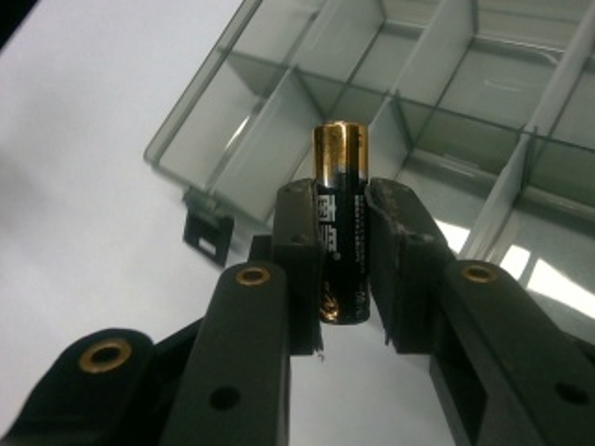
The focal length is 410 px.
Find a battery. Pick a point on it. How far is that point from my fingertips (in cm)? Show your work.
Where the fingertips would meet: at (343, 246), depth ≈ 11.2 cm
Battery: at (337, 136), depth ≈ 8.9 cm
Ahead = object depth - fingertip depth = 8.9 - 11.2 = -2.3 cm
Right of the fingertips ≈ -0.3 cm
Down from the fingertips ≈ -2.5 cm
Distance = sqrt(ahead^2 + right^2 + down^2) = sqrt((-2.3)^2 + (-0.3)^2 + (-2.5)^2) = 3.4 cm
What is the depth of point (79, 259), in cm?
24.0
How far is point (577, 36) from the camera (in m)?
0.127
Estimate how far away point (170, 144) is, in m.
0.186
